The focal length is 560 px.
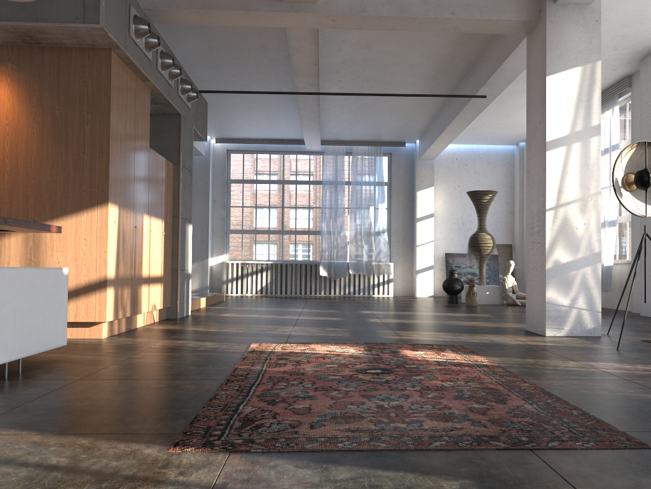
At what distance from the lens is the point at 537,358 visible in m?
4.28

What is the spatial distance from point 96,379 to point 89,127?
2879 mm

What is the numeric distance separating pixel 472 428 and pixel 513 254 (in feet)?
43.0

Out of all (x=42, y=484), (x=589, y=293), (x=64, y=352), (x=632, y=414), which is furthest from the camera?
(x=589, y=293)

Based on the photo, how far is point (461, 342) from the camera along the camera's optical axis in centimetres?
523

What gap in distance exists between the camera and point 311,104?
9642 mm

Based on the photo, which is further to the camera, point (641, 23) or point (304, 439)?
point (641, 23)

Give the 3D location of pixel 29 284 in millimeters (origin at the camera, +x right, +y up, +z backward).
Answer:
(-1986, -170, -3495)

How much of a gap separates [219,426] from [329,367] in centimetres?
145

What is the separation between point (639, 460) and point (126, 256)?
5027 mm

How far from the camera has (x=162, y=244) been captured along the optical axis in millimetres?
7005

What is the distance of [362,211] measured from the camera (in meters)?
14.4

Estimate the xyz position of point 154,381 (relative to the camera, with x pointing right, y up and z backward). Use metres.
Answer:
(-1.13, -0.73, -3.28)

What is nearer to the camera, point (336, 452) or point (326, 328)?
point (336, 452)

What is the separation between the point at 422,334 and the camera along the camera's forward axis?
19.1 feet

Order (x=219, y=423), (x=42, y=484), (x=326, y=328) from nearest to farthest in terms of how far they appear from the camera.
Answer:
(x=42, y=484)
(x=219, y=423)
(x=326, y=328)

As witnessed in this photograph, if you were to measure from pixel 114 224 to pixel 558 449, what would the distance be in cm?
459

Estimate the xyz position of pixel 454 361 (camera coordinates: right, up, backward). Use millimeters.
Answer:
(753, -749, -4043)

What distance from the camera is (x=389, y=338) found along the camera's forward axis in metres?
5.48

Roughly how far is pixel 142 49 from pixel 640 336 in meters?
5.94

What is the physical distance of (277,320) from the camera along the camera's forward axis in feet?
23.9

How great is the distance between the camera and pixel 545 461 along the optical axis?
6.41 feet

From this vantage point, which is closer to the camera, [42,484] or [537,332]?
[42,484]
